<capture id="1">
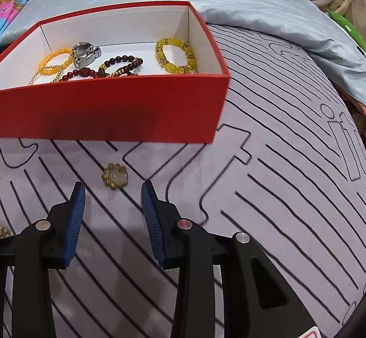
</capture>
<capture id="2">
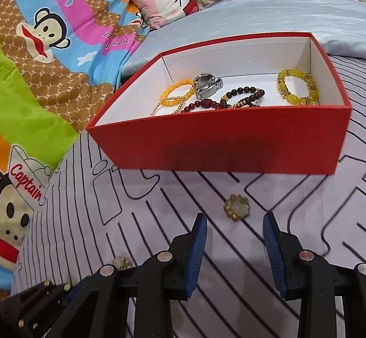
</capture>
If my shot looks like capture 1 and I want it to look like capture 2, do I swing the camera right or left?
left
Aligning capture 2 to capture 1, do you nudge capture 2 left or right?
left
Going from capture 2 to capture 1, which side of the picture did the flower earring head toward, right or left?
left
